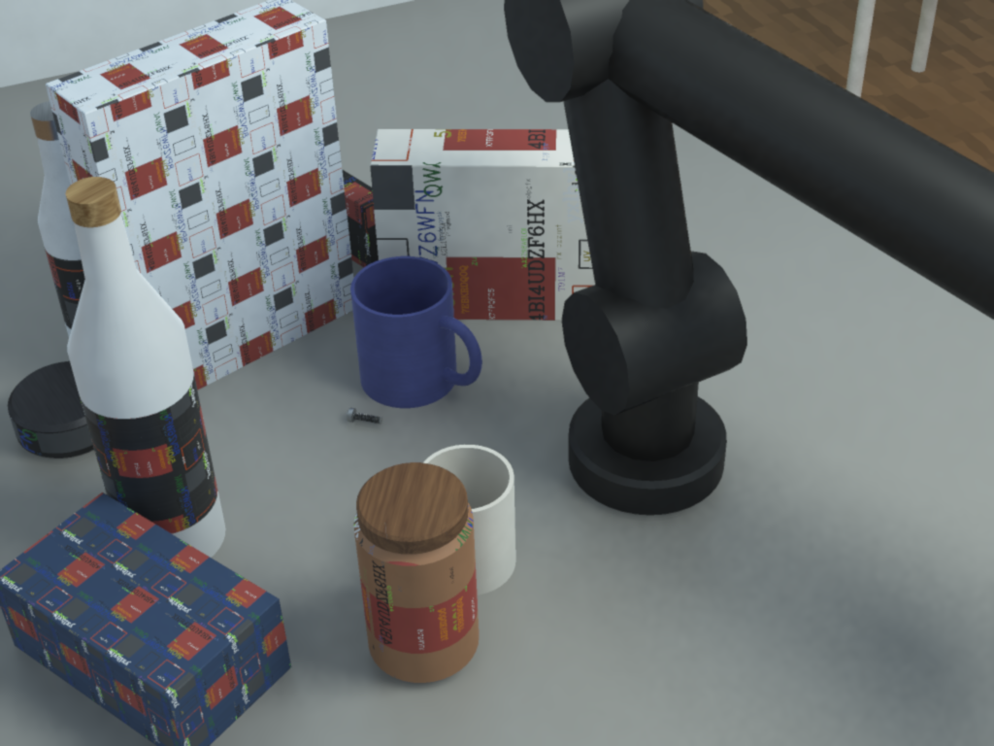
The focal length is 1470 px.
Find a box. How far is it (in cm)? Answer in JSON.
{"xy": [485, 216], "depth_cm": 119.9}
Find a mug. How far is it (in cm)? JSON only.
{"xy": [409, 342], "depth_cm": 114.0}
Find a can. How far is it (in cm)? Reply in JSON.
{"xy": [49, 413], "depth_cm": 113.6}
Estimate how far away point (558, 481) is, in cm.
111.5
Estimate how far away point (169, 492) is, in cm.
100.4
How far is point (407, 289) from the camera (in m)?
1.202
